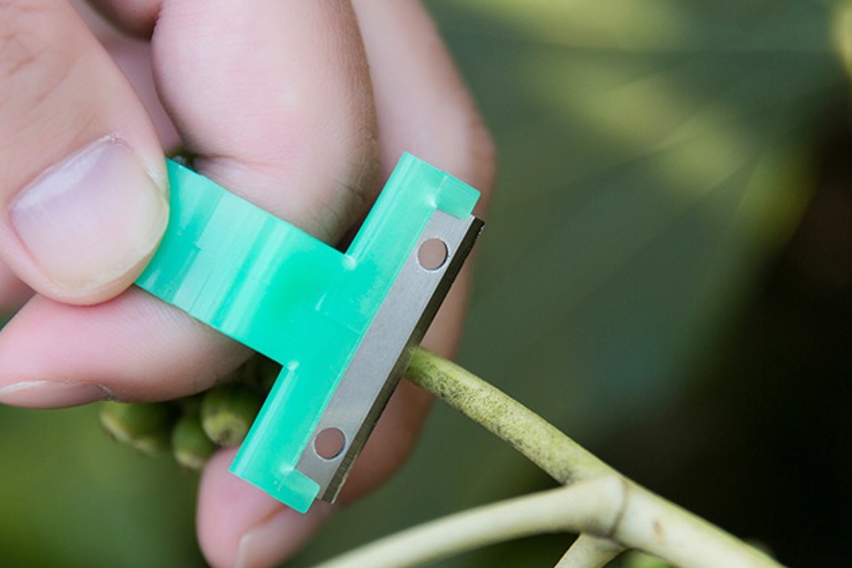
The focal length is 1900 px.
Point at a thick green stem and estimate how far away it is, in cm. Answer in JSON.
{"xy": [504, 417], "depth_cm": 19.5}
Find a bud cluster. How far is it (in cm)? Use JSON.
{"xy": [194, 417], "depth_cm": 23.2}
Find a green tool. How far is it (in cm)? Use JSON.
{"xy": [315, 310], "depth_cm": 20.1}
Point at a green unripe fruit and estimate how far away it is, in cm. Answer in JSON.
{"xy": [140, 424], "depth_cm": 23.4}
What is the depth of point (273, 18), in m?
0.222
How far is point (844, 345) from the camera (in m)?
0.347
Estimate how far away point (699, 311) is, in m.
0.335
